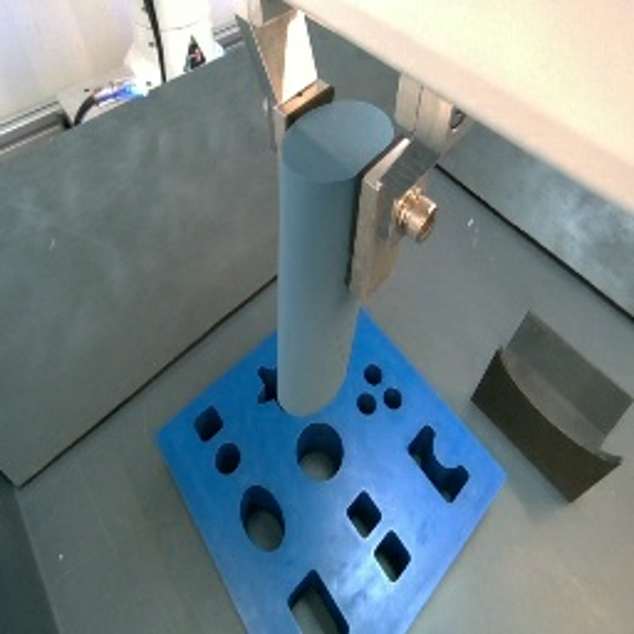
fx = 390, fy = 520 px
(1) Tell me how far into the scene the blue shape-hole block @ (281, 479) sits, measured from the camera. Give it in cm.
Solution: The depth is 33.5 cm.
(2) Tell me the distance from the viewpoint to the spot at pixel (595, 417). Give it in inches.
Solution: I'd say 16.1 in.
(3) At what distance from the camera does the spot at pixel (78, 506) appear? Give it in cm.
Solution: Roughly 36.8 cm.
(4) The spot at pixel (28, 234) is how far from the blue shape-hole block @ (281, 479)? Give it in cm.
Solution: roughly 28.5 cm
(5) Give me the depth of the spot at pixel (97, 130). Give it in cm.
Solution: Close to 38.3 cm.
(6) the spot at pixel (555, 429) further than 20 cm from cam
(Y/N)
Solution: Y
